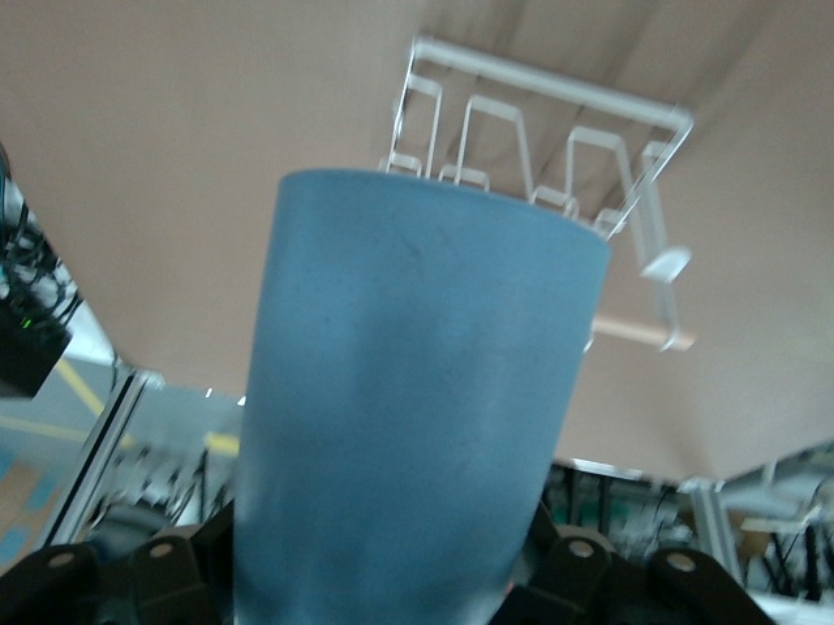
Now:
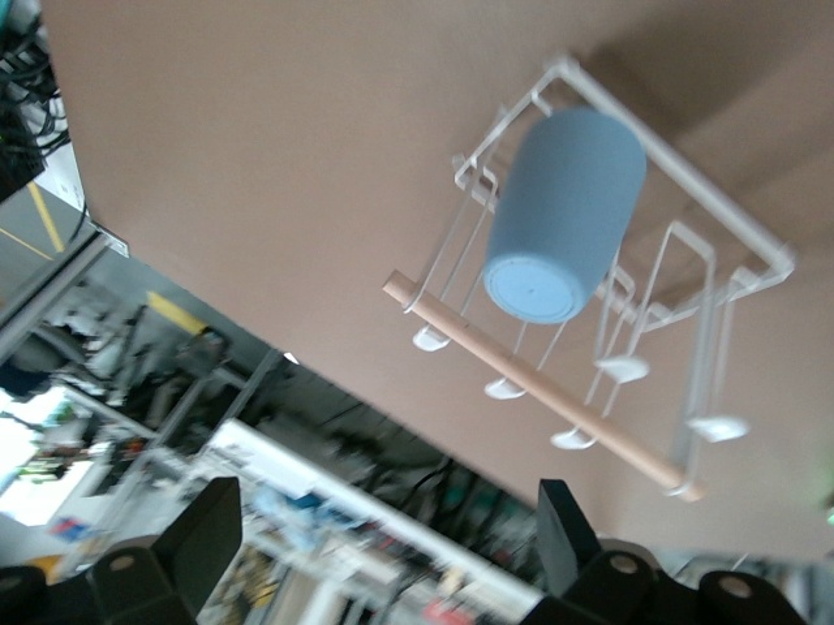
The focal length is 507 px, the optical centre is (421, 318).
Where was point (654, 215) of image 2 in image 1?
[558, 132]
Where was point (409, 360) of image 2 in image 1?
hidden
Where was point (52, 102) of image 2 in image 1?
[57, 271]
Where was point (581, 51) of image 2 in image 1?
[430, 25]
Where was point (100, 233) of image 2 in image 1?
[134, 375]
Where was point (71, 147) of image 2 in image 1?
[85, 305]
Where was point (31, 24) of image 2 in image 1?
[21, 213]
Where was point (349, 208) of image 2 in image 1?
hidden
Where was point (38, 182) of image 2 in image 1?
[69, 355]
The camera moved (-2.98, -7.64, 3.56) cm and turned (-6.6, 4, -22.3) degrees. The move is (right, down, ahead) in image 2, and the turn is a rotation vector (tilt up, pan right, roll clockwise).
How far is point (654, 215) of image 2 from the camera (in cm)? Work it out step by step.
Same point in image 1: (558, 132)
Lens distortion: small
Without the rotation = (558, 132) rotated by (6.6, -4, 22.3) degrees = (599, 131)
Disparity in y = 131 - 215 = -84 px
Pixels from centre = 131 - 318 = -187 px
Depth = (focal length × move down - pixels from centre × move ahead) / disparity = (507 × (-7.64) - (-187) × 3.56) / (-84) = (-3873.48 - (-665.72)) / (-84) = -3207.76 / (-84) = 38.2 cm
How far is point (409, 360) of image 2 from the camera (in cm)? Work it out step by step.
Same point in image 1: hidden, so can't triangulate
Depth by eye ≈ 75.6 cm
